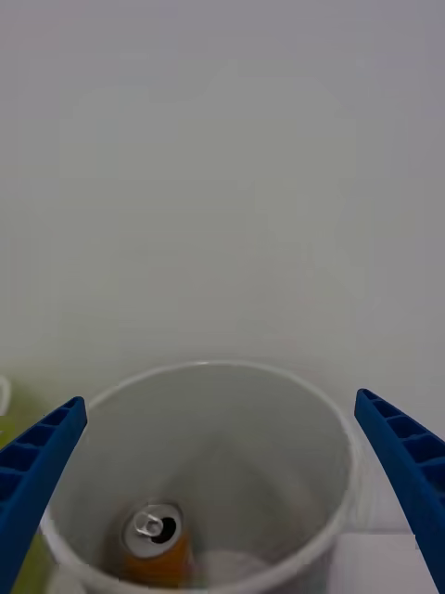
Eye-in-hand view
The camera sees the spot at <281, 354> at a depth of 13in.
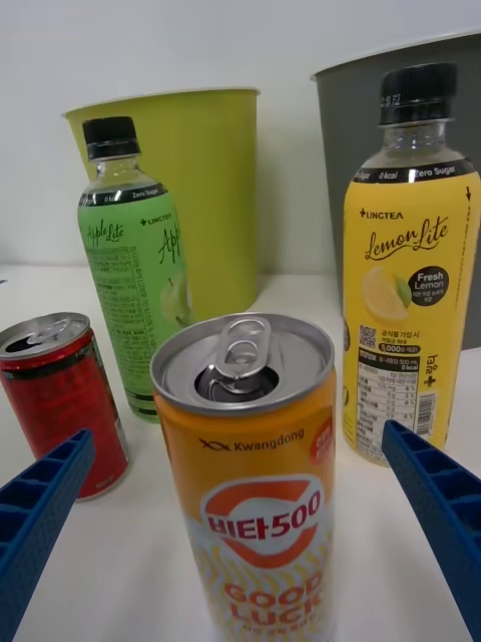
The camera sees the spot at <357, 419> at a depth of 9in.
